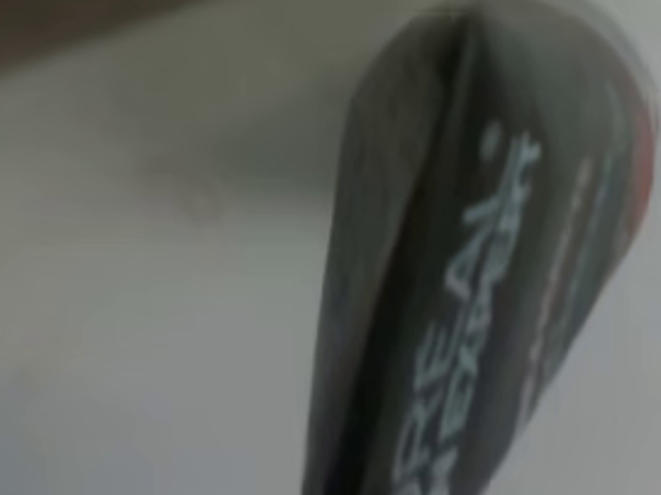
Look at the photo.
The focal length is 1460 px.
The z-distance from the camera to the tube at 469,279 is 0.140 m.
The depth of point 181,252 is 0.271 m.
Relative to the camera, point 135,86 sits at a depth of 0.264 m.
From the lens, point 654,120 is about 0.240 m away.
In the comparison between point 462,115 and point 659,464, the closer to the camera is point 462,115.
